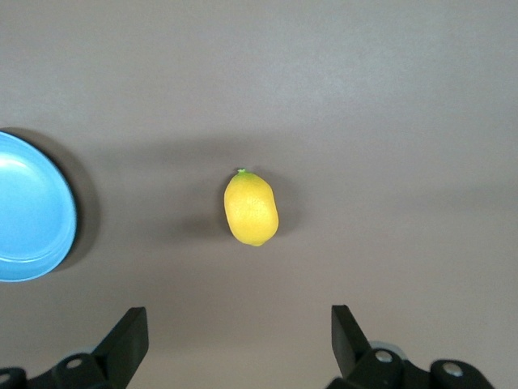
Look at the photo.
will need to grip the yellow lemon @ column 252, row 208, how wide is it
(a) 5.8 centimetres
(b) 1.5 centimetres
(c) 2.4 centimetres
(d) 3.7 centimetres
(a)
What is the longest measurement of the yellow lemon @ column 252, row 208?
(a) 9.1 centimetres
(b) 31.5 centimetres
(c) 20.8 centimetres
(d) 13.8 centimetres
(a)
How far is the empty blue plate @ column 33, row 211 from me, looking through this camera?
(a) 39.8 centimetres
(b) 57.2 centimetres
(a)
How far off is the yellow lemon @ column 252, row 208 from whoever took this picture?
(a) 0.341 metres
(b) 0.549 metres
(a)
